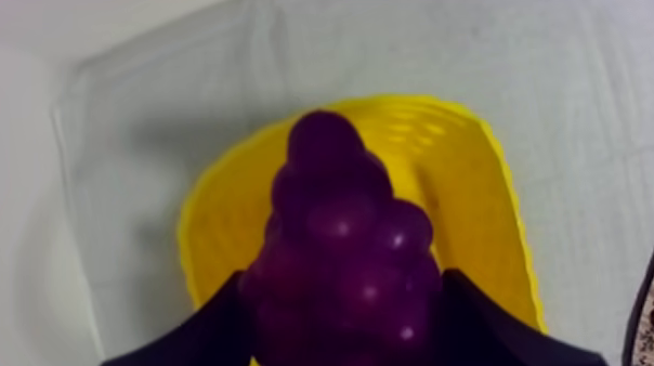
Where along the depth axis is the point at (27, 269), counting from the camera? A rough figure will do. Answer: 33 centimetres
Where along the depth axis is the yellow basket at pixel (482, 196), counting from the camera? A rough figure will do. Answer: 24 centimetres
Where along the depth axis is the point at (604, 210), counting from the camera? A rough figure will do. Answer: 29 centimetres
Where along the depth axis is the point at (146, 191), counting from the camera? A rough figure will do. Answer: 38 centimetres
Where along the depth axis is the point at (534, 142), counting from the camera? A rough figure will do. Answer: 31 centimetres
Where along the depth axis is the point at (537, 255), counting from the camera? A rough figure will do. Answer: 31 centimetres
